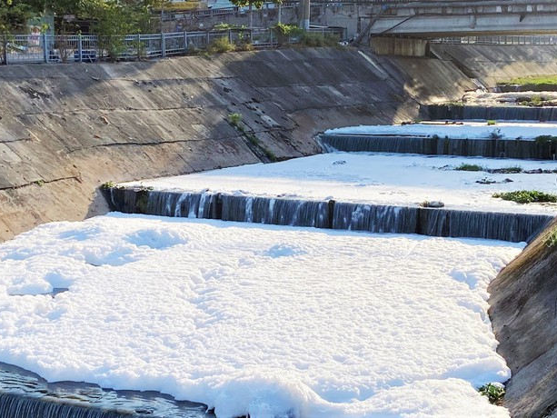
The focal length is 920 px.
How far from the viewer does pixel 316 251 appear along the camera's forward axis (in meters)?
20.3

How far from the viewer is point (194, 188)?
25429 millimetres

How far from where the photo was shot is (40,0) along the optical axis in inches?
1428

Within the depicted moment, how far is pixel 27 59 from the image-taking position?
30208 millimetres

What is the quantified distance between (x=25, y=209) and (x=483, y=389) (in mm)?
14437

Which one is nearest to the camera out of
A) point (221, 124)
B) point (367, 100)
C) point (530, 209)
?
point (530, 209)

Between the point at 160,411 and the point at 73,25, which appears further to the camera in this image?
the point at 73,25

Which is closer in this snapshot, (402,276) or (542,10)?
(402,276)

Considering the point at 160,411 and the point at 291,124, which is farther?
the point at 291,124

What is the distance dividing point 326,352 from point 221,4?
61.1 m

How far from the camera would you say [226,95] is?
35.5 metres

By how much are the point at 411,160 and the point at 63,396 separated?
2112 cm

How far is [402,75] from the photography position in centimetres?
5021

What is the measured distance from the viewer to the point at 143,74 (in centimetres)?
3333

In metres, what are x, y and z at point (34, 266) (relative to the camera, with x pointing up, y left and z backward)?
(-1.23, 5.19, -19.63)

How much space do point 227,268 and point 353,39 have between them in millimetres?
35709

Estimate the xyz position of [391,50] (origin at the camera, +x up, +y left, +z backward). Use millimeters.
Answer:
(9310, -6616, -53748)

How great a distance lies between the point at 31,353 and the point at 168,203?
10.1 meters

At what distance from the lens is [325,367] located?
13.6m

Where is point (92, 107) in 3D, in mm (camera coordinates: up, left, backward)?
(3228, 5934, -29313)

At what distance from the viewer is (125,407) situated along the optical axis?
1279 cm

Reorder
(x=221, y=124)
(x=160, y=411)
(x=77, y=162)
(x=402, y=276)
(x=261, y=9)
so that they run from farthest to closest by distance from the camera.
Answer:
(x=261, y=9) → (x=221, y=124) → (x=77, y=162) → (x=402, y=276) → (x=160, y=411)

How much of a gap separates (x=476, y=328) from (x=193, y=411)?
197 inches
